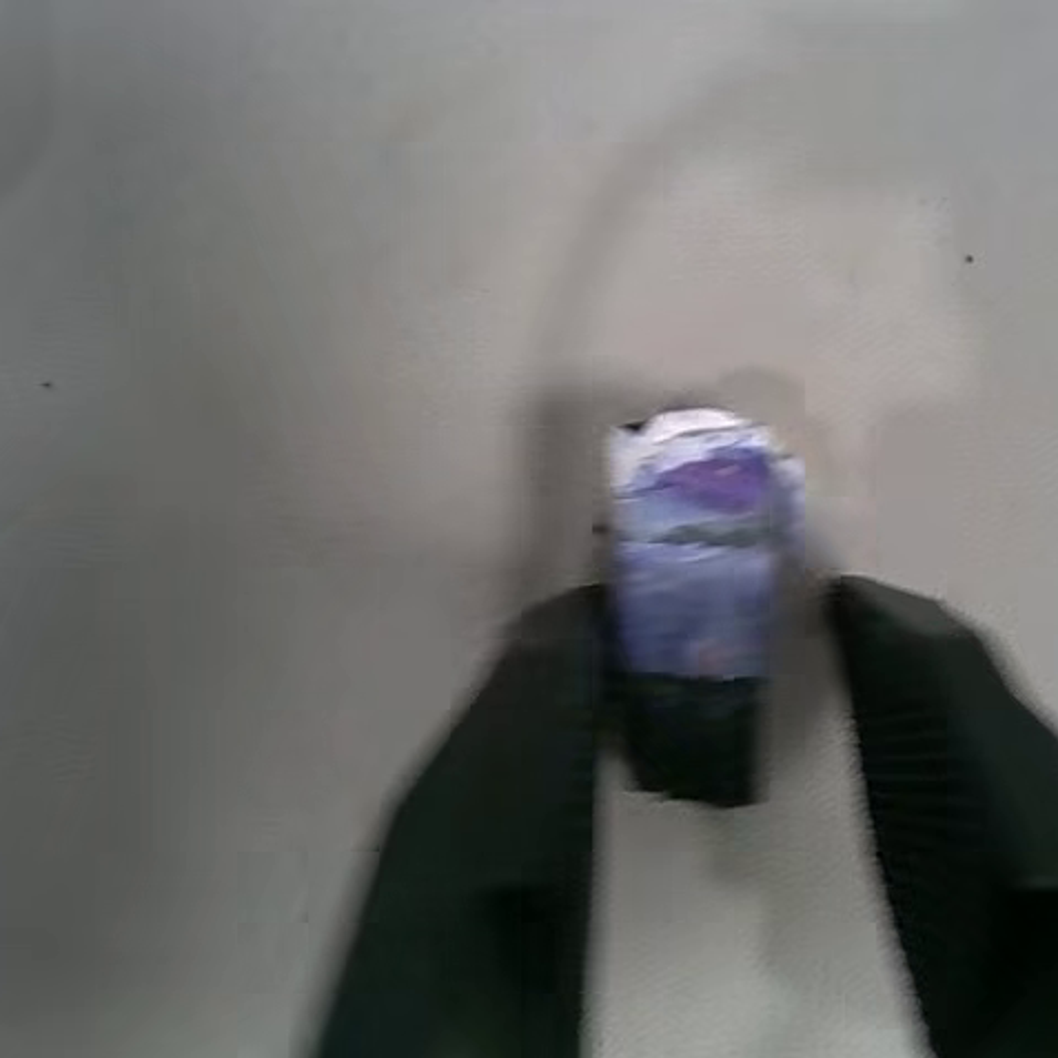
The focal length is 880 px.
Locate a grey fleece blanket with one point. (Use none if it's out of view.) none
